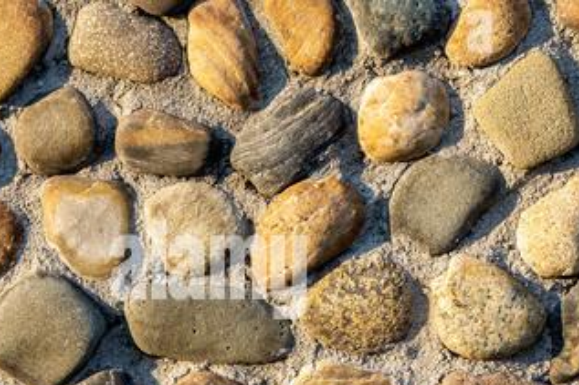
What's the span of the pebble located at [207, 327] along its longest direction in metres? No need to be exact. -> roughly 0.1 meters
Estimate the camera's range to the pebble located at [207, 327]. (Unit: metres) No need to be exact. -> roughly 1.2 meters
